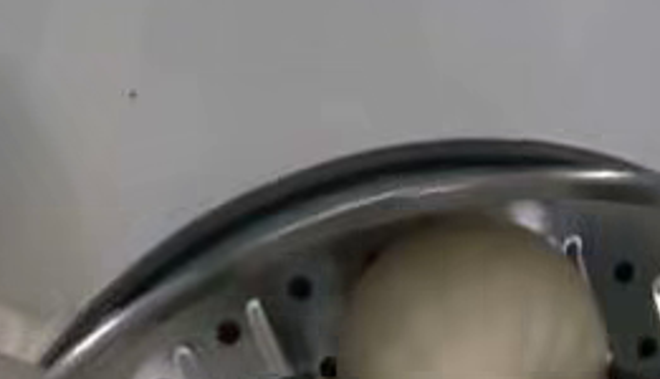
Operator: The spot at 557,243 — depth?
Robot: 23.0 centimetres.
Operator: Estimate the real-world distance between the spot at 82,112 and the spot at 256,77.
Robot: 7.6 centimetres.
Operator: Would the spot at 79,210 be more than 50 centimetres from the camera in this shot?
Robot: No.
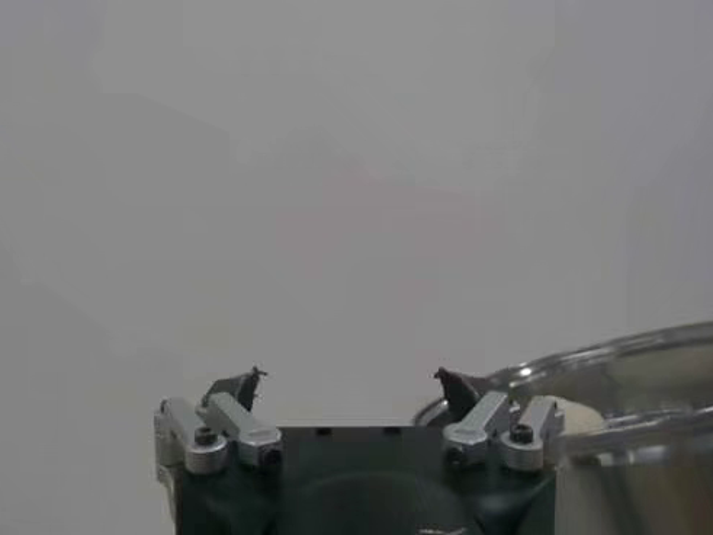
Operator: The spot at 77,480 — depth?
Robot: 48.7 centimetres.
Operator: Estimate the real-world distance between the spot at 710,425 and the spot at 35,165.
Robot: 61.8 centimetres.
Operator: Would the spot at 710,425 be more than 10 centimetres from the camera in this shot?
Robot: Yes.
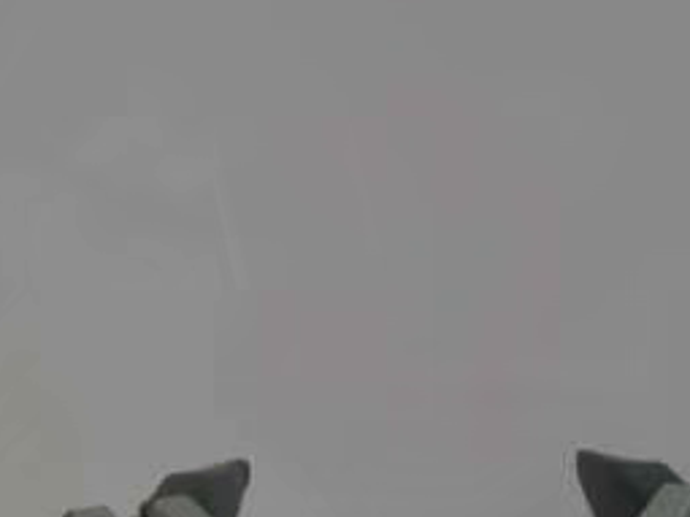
Operator: The spot at 483,312 — depth?
Robot: 35.0 centimetres.
Operator: Estimate the real-world distance between the spot at 317,399 and the spot at 483,312.
Robot: 7.9 centimetres.
Operator: Would the spot at 353,250 be more than 76 centimetres from the camera in this shot?
Robot: No.
